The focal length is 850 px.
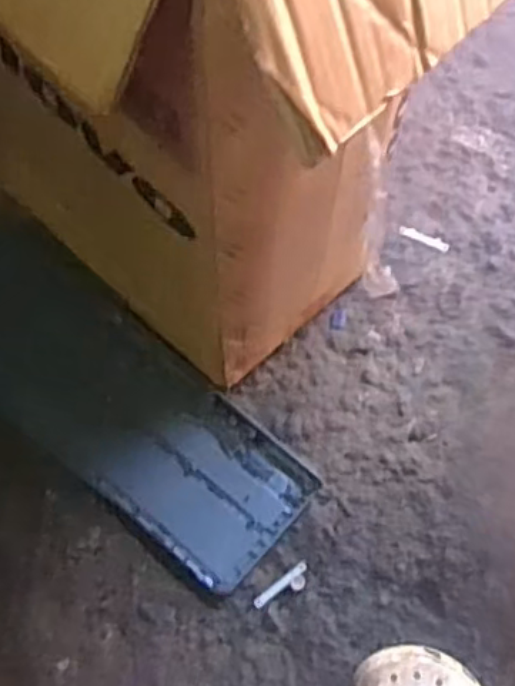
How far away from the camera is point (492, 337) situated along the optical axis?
92.0 cm

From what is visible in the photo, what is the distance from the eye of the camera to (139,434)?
858 mm

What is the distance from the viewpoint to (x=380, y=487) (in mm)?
849

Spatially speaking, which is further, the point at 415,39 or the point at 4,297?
the point at 4,297

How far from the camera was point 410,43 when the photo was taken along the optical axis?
465 millimetres

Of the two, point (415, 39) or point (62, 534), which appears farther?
point (62, 534)

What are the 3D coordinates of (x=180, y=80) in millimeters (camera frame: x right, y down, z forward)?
(-44, -153, 510)

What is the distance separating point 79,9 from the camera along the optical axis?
43.9cm

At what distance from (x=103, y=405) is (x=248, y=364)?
0.15m

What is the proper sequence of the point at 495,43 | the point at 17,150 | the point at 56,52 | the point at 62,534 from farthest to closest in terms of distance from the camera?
the point at 495,43 → the point at 17,150 → the point at 62,534 → the point at 56,52

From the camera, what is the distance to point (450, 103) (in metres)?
1.04

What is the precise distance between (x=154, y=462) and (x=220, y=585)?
0.14 m

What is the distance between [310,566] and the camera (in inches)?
32.04

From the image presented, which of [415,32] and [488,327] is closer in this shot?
[415,32]

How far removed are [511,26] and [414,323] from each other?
0.44 m

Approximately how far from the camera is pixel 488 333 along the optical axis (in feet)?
3.02

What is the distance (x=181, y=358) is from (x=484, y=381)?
0.32 metres

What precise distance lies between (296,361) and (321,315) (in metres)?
0.06

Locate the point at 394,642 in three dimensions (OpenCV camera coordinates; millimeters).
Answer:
(129, 281, 779)

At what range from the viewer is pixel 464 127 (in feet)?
3.39

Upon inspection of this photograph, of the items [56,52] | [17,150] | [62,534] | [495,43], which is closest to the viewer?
[56,52]

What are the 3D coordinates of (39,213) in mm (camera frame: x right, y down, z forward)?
(-223, -134, 911)
